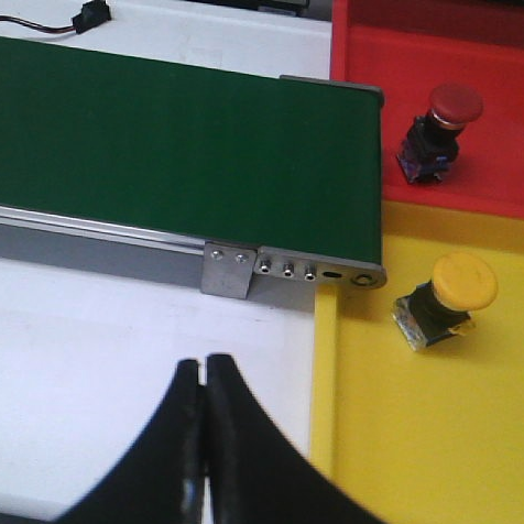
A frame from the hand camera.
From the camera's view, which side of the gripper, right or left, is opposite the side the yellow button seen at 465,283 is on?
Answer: Left
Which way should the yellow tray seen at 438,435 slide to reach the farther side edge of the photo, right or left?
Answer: Left
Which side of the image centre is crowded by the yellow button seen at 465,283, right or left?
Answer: Right
